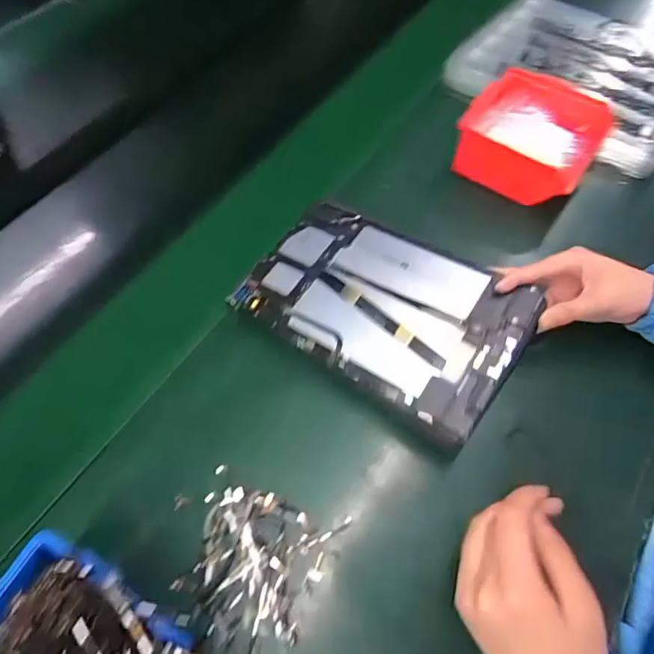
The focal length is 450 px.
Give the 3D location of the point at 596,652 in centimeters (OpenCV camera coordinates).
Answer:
(14.2, 17.2, 24.0)

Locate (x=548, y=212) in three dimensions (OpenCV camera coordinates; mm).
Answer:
(244, -126, 500)

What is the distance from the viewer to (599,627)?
0.802 feet

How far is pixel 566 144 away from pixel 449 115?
15.9cm

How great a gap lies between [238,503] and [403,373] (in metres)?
0.170

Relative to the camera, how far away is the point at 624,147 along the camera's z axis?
517 mm

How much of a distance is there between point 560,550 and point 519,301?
0.197m

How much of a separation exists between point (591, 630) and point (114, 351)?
18.06 inches

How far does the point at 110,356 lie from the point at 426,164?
0.445 m

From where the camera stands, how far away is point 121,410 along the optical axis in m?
0.469

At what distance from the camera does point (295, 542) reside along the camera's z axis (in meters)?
0.351

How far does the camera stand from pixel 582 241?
0.605 metres

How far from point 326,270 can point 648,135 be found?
0.415 meters

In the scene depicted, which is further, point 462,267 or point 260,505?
point 462,267

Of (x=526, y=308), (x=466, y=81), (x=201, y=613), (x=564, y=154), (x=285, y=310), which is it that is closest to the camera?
(x=201, y=613)

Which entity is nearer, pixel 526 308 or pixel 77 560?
pixel 77 560

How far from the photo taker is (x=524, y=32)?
2.040 feet

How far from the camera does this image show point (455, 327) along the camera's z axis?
38.7 cm

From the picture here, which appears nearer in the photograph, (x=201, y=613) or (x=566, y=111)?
(x=201, y=613)

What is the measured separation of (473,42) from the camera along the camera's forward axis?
616 mm

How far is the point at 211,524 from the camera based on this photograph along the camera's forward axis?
362 millimetres

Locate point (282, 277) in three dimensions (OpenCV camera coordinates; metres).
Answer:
(-0.043, -0.047, 0.440)

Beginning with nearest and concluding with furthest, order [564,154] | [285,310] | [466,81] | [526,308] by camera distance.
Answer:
[526,308] < [285,310] < [564,154] < [466,81]
